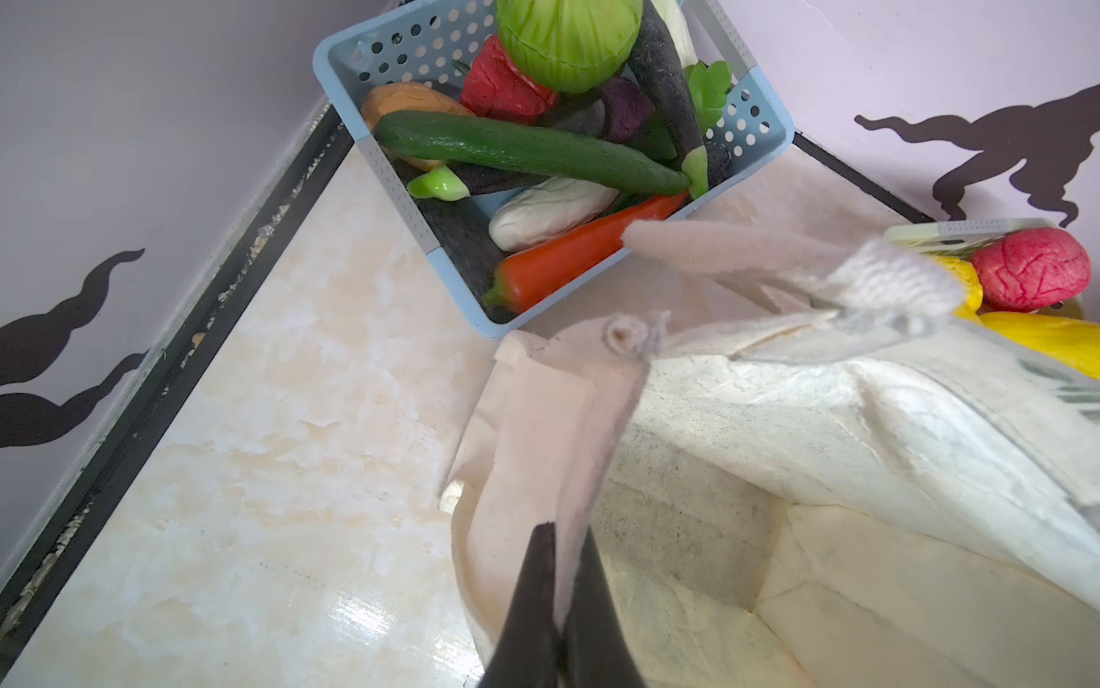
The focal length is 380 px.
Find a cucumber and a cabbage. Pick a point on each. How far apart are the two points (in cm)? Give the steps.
Cucumber: at (421, 135), depth ≈ 24.4 cm
Cabbage: at (567, 41), depth ≈ 24.2 cm
Offset in the image plane ≈ 10.7 cm
Depth offset = 24.4 − 24.2 = 0.2 cm
Total distance = √(offset in the image plane² + depth offset²) = √(10.7² + 0.2²) = 10.7 cm
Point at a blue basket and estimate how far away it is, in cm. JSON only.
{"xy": [403, 46], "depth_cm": 27.2}
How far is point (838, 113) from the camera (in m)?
0.405
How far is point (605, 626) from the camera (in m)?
0.062
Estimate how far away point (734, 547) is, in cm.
30.0
